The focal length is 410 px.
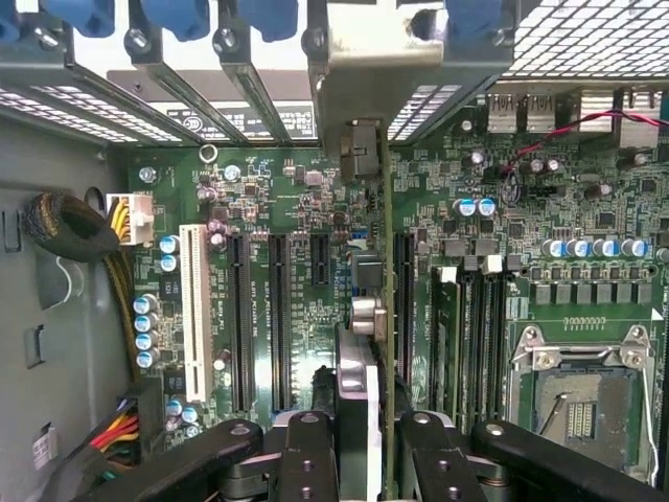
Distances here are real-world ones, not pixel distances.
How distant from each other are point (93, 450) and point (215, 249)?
0.098m

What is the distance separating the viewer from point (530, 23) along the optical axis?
0.381ft

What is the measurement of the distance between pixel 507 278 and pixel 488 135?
70 mm

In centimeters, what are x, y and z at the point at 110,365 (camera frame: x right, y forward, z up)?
(-10.7, 19.5, -5.2)

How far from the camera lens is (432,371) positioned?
209mm

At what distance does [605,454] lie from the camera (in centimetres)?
21.4

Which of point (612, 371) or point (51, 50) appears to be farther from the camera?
point (612, 371)

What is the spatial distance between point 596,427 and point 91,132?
0.910 feet

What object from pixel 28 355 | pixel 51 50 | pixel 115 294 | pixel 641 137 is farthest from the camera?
pixel 115 294

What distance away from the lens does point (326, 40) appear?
3.63 inches

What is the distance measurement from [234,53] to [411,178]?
0.125 metres

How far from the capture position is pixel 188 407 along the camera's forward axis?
0.208m

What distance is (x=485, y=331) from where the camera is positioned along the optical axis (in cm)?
20.8

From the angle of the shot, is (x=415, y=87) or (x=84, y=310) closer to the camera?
(x=415, y=87)

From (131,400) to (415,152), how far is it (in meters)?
0.178

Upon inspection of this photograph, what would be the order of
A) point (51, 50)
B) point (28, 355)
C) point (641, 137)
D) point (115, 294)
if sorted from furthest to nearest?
point (115, 294) > point (641, 137) > point (28, 355) > point (51, 50)

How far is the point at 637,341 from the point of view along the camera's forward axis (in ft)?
0.689

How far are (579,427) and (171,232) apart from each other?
23.2cm

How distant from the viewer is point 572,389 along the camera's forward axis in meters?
0.211

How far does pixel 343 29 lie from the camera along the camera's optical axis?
91 millimetres

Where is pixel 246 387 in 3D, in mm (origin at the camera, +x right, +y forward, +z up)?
(-44, 208, -67)

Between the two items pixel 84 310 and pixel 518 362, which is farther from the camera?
pixel 518 362

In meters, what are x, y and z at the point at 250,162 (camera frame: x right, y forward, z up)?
(-0.041, 0.201, 0.046)
